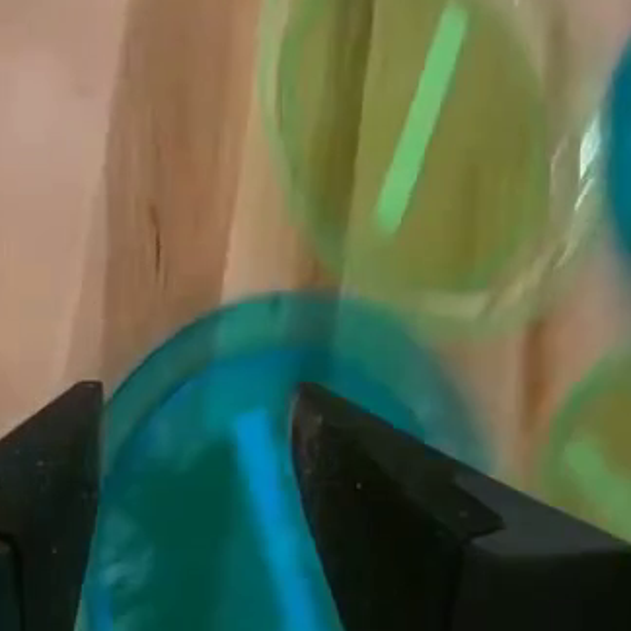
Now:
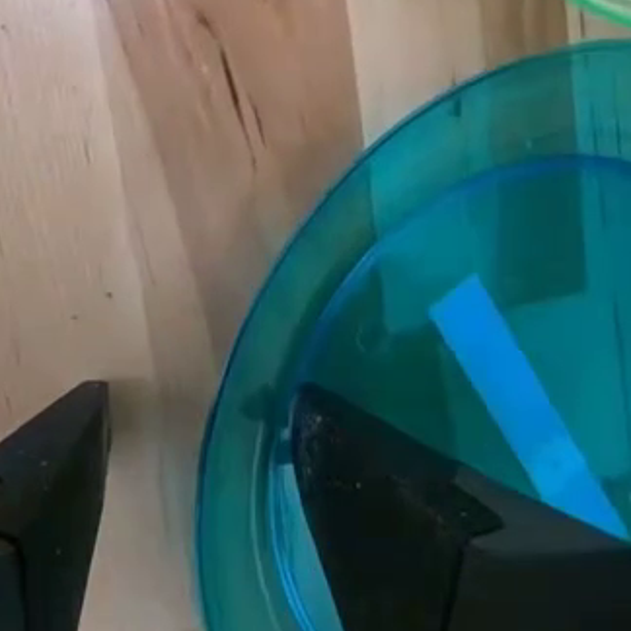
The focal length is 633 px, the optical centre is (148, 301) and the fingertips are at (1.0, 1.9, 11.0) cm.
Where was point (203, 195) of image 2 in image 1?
[122, 306]
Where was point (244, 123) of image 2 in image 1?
[158, 278]
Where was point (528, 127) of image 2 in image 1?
[308, 332]
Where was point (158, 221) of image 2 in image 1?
[92, 310]
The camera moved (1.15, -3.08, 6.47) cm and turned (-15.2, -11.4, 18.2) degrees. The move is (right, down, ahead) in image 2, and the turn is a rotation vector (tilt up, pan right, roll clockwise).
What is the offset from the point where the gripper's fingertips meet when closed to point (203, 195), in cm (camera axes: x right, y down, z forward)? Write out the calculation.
In image 1: (122, 306)
Lens distortion: small
Corrected for the turn = (122, 306) rotated by (15.2, 11.4, -18.2) degrees = (224, 124)
Disparity in y = 124 - 195 = -71 px
Pixels from centre = 124 - 301 = -177 px
Depth = (focal length · move down - pixels from centre · move ahead) / disparity = (633 · (-3.08) - (-177) · 6.47) / (-71) = (-1949.64 - (-1145.19)) / (-71) = -804.45 / (-71) = 11.3 cm
Right of the camera = (x - centre x) · depth / focal length = (203 - 148) · 11.3 / 633 = 1.0 cm
Down from the camera = (y - centre y) · depth / focal length = (195 - 301) · 11.3 / 633 = -1.9 cm
From the fingertips = (right, down, depth) - fingertips = (1.0, -1.9, 11.3) - (1.0, 1.9, 11.0) = (0.0, -3.8, 0.3) cm
Between the fingers? no
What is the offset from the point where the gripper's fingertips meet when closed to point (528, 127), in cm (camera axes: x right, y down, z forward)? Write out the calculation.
In image 1: (308, 332)
Lens distortion: small
Corrected for the turn = (308, 332) rotated by (15.2, 11.4, -18.2) degrees = (432, 80)
Disparity in x = 432 - 528 = -96 px
Pixels from centre = 432 - 148 = 284 px
Depth = (focal length · move right - pixels from centre · move ahead) / disparity = (633 · 1.15 - 284 · 6.47) / (-96) = (727.95 - 1837.48) / (-96) = -1109.53 / (-96) = 11.6 cm
Right of the camera = (x - centre x) · depth / focal length = (528 - 148) · 11.6 / 633 = 7.0 cm
Down from the camera = (y - centre y) · depth / focal length = (127 - 301) · 11.6 / 633 = -3.2 cm
From the fingertips = (right, down, depth) - fingertips = (7.0, -3.2, 11.6) - (1.0, 1.9, 11.0) = (6.0, -5.1, 0.6) cm
Between the fingers? no
